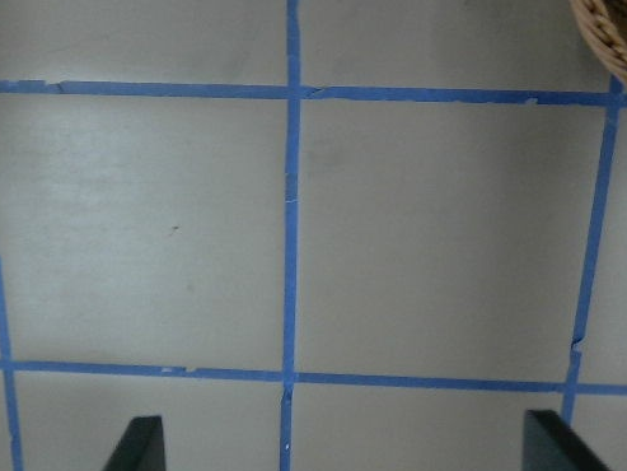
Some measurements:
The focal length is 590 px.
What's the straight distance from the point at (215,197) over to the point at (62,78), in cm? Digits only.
14.6
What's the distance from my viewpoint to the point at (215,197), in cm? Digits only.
46.4
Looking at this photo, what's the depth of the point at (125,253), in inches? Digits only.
18.9
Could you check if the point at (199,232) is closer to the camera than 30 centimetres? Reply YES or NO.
NO
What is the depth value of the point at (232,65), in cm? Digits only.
43.4
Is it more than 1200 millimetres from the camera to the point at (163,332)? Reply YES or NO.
NO
